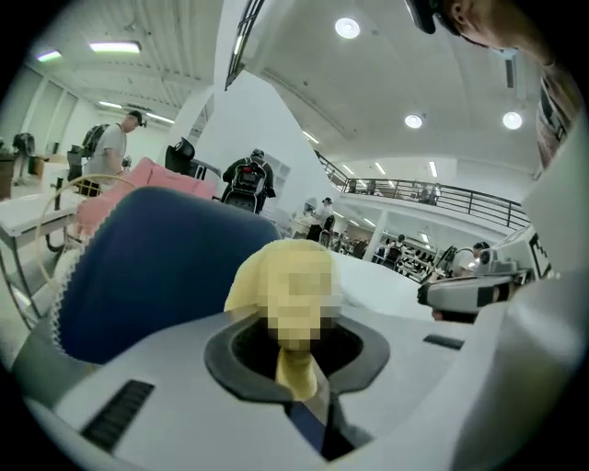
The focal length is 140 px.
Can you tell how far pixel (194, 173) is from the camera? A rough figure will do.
The camera is 1.4 metres from pixel (194, 173).
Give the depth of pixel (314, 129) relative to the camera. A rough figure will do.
Maybe 6.8 metres.
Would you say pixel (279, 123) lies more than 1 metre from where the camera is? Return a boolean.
True
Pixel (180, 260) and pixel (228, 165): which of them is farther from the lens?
Pixel (228, 165) is further away.
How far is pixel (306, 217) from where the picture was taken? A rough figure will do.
About 3.8 metres from the camera.
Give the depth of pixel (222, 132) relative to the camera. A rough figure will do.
2.3 metres from the camera.
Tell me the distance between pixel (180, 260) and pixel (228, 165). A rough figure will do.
Looks like 3.0 metres.
